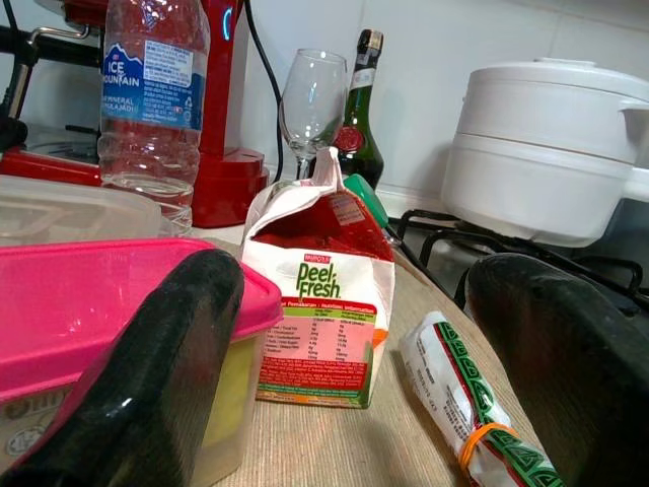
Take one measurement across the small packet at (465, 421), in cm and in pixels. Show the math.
Actual size ≈ 2.4 cm
Opposite edges: (445, 436), (496, 399)
Size in pixels = √((496 − 445)² + (436 − 399)²) = 63 px
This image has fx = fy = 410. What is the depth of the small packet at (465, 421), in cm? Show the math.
Distance = focal length × actual size ÷ size in pixels = 410 × 2.4 ÷ 63 = 15.6 cm
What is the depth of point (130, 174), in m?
0.261
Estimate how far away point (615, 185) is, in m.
0.393
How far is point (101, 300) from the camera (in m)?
0.110
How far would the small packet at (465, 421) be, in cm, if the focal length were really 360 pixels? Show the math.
Distance = focal length × actual size ÷ size in pixels = 360 × 2.4 ÷ 63 = 13.7 cm
